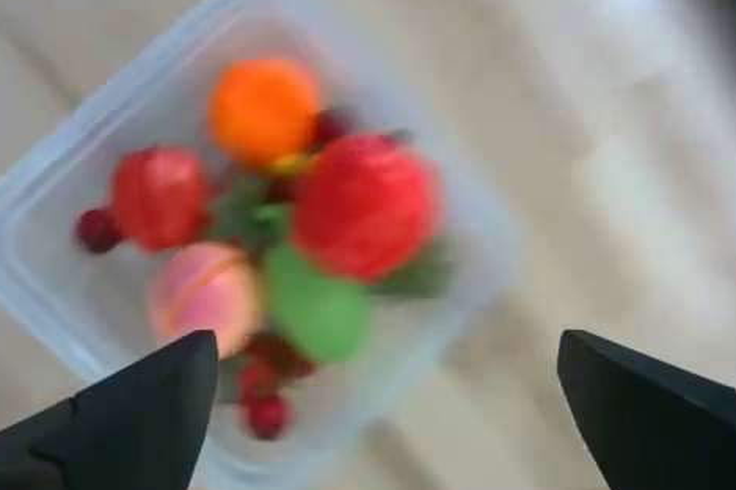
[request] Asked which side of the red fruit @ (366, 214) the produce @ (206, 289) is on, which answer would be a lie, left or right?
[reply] right
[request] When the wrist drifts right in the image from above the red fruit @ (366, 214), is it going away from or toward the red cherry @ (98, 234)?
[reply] away from
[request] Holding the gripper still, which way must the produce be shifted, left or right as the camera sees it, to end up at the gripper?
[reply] right
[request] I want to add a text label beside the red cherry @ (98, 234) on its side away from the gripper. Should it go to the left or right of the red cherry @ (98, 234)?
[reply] left
